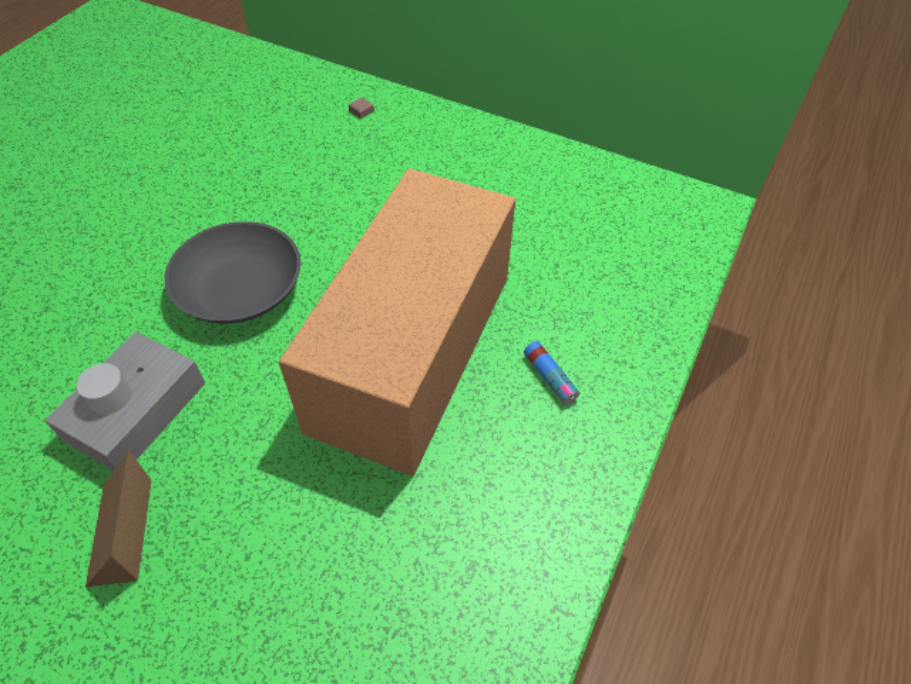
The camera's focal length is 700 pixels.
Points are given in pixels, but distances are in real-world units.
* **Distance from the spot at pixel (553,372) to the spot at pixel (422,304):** 0.116 metres
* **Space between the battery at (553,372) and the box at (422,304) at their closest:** 0.035 metres
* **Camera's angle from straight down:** 37°
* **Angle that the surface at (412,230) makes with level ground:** 0°
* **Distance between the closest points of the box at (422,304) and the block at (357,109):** 0.183 metres
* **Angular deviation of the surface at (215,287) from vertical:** 90°
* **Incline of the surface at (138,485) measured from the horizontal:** 90°
